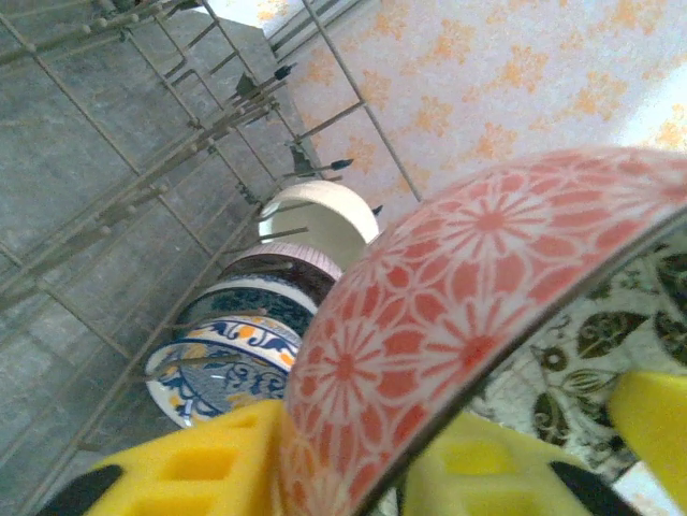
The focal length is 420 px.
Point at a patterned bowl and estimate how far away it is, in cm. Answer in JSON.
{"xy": [462, 280], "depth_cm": 6.2}
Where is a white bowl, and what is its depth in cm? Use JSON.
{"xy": [339, 220], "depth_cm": 36.3}
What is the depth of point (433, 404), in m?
0.053
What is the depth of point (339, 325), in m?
0.074
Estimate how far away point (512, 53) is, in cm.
51.9
